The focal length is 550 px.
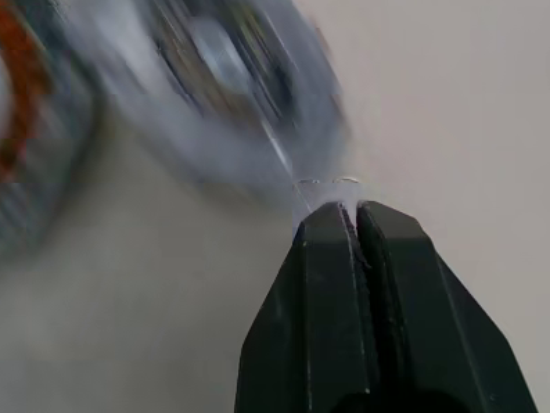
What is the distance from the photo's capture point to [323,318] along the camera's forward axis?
0.065 m

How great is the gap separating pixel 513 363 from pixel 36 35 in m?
0.112

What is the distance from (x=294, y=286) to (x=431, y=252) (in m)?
0.019

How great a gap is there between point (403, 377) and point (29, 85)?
9.7 centimetres

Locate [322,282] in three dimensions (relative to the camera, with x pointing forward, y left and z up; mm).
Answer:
(69, -6, -9)

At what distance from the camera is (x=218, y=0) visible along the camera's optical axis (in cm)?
13.3

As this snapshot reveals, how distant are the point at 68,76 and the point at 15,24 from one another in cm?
1.6

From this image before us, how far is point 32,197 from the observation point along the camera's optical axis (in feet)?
0.385

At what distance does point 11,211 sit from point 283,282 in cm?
7.0

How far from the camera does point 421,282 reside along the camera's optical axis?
0.226 ft

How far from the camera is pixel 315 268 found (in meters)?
0.072

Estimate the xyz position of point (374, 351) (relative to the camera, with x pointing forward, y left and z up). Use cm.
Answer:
(6.3, -1.1, -1.6)

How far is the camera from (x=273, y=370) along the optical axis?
62 millimetres

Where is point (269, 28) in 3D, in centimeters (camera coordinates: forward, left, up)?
(13.5, 0.1, 4.5)

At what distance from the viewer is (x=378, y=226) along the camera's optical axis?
7.8 centimetres

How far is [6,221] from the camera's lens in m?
0.115

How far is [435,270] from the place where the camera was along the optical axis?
0.071 metres
